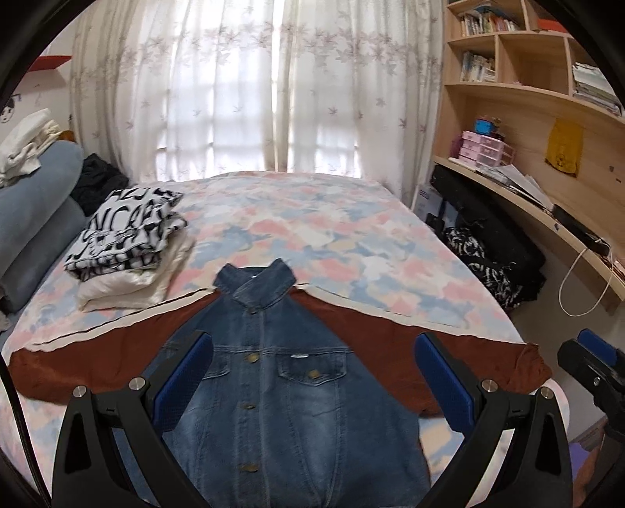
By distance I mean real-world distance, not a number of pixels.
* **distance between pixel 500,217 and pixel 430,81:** 0.88 m
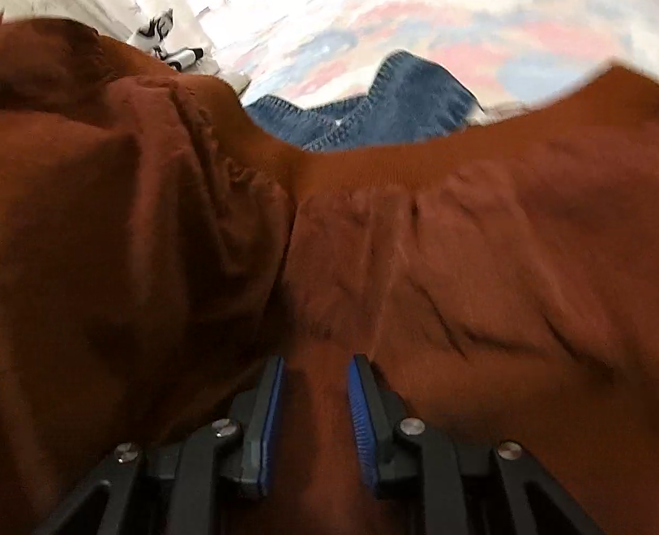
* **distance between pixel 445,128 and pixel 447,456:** 0.18 m
